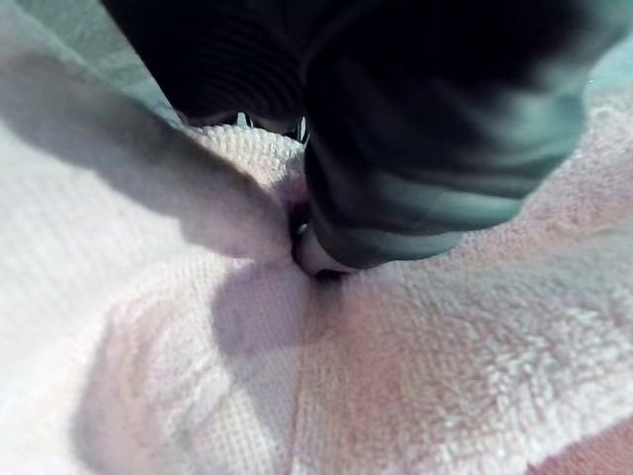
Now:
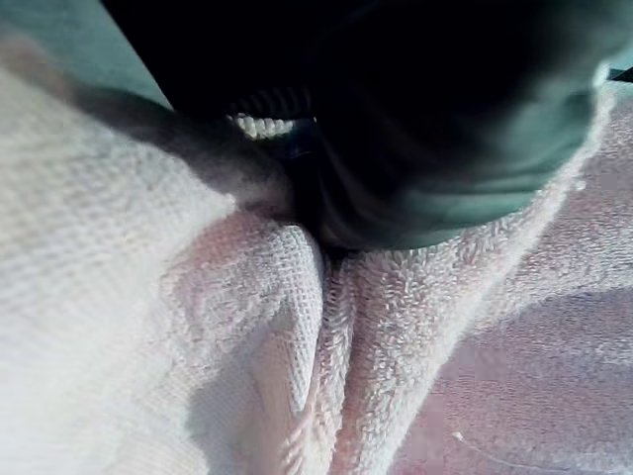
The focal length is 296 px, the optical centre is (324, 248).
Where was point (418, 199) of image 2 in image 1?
moved
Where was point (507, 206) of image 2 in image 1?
moved
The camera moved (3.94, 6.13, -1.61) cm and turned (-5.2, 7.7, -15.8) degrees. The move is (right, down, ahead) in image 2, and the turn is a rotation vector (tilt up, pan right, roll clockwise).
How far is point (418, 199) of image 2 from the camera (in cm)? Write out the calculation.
Same point in image 1: it moved, so can't triangulate
Depth by eye ≈ 6.5 cm
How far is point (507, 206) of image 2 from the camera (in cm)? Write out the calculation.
Same point in image 1: it moved, so can't triangulate
Depth by eye ≈ 7.0 cm
